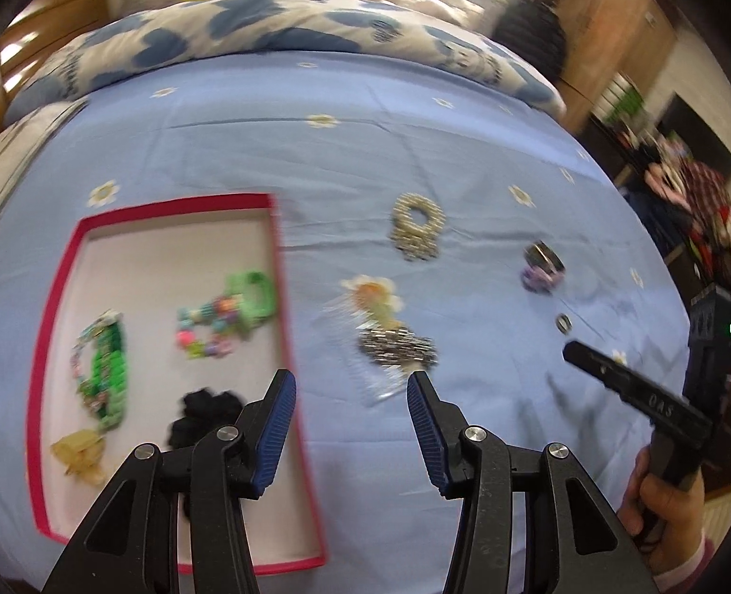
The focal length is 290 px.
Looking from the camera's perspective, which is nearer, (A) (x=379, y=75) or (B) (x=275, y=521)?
(B) (x=275, y=521)

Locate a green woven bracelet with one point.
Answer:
(109, 370)

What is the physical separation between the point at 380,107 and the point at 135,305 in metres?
0.48

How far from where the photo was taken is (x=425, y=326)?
0.24 meters

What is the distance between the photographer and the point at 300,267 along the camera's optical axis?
0.24m

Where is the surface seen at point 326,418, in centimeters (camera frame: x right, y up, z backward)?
(-2.5, -8.1, -18.3)

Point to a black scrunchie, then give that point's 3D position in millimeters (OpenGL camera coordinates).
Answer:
(204, 410), at (-96, -68, -149)

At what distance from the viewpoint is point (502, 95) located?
728 millimetres

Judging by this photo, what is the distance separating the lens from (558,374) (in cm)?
24.5

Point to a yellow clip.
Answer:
[79, 454]

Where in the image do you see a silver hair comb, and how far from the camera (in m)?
[395,350], 0.217 m

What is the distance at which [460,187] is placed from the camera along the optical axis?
0.37m

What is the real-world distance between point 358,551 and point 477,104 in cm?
89.7

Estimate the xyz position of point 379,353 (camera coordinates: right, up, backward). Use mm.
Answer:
(10, -42, -216)

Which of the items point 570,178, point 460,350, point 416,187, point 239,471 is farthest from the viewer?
point 570,178

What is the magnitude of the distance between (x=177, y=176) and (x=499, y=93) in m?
0.96

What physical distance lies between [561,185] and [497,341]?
0.49 m

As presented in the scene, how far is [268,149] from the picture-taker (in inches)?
12.60

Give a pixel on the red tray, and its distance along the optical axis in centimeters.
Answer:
(282, 294), 20.1 centimeters

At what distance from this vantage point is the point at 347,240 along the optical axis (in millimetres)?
272

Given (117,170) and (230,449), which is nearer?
(230,449)

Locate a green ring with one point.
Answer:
[254, 294]

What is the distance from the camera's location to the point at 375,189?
320 mm
